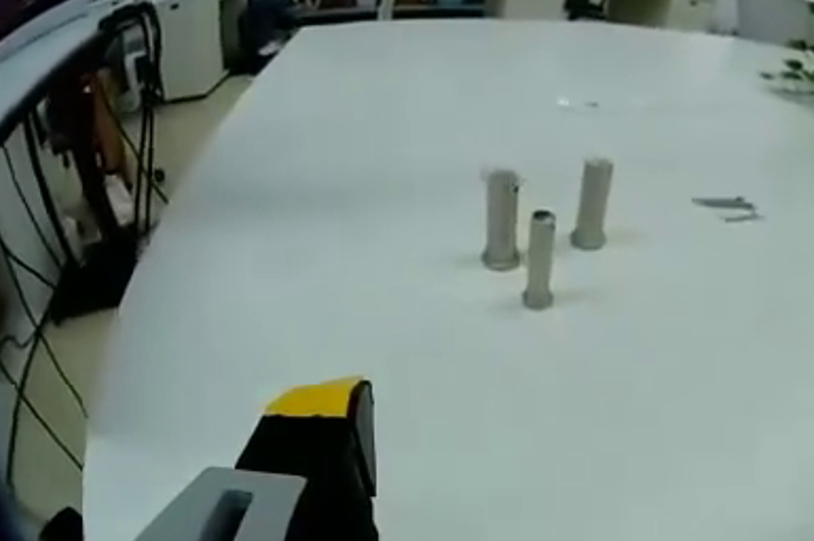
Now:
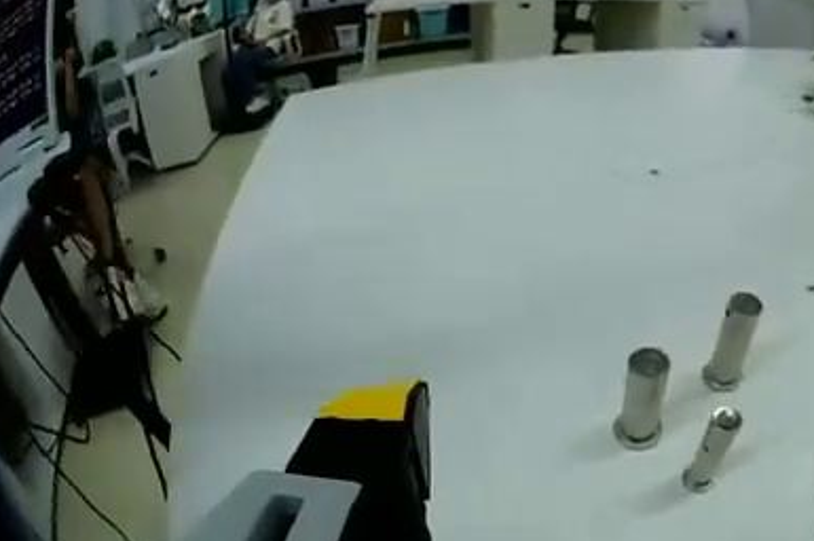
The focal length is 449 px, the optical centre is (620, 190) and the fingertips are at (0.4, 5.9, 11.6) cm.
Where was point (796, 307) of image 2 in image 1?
[678, 211]
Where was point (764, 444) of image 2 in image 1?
[598, 293]
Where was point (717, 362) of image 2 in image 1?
[583, 224]
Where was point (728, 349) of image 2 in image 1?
[589, 208]
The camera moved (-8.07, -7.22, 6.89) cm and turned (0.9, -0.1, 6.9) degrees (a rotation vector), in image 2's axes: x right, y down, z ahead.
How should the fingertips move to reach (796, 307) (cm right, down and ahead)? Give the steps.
Same point in image 1: (678, 211)
Lens distortion: too large to triangulate
Depth by eye ≈ 32.1 cm
Right of the camera ≈ 13.6 cm
Down from the camera ≈ 9.1 cm
Offset = (right, down, depth) − fingertips = (13.6, 9.1, 32.1) − (0.4, 5.9, 11.6) = (13.2, 3.2, 20.5) cm
Would closing now pinch that exact spot? no
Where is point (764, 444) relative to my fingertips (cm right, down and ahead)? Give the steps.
Same point in image 1: (598, 293)
Lens distortion: too large to triangulate
Depth by eye ≈ 21.7 cm
Right of the camera ≈ 8.2 cm
Down from the camera ≈ 14.5 cm
Offset = (right, down, depth) − fingertips = (8.2, 14.5, 21.7) − (0.4, 5.9, 11.6) = (7.8, 8.6, 10.1) cm
Would closing now pinch that exact spot? no
